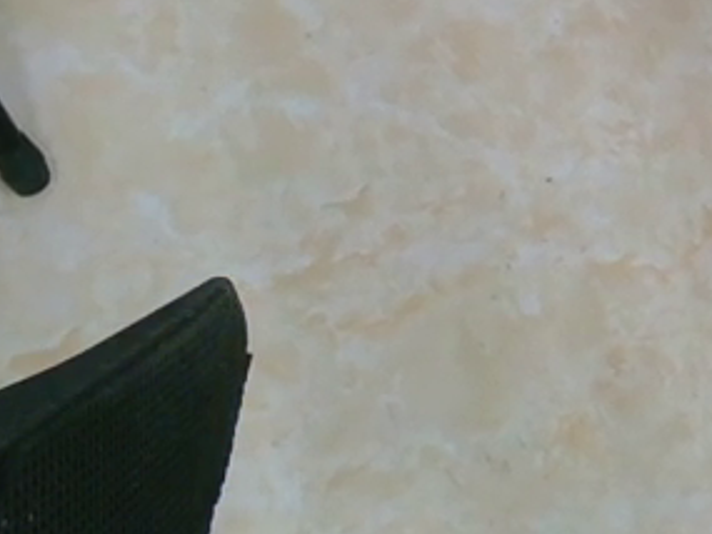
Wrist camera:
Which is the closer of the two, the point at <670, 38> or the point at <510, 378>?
The point at <510, 378>.
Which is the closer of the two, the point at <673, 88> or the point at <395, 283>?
The point at <395, 283>.
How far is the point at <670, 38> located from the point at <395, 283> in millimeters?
I'd say 254 millimeters.
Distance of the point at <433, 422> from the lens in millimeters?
Roughly 509 millimeters from the viewpoint.
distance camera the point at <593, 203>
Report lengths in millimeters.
About 579 millimeters from the camera.
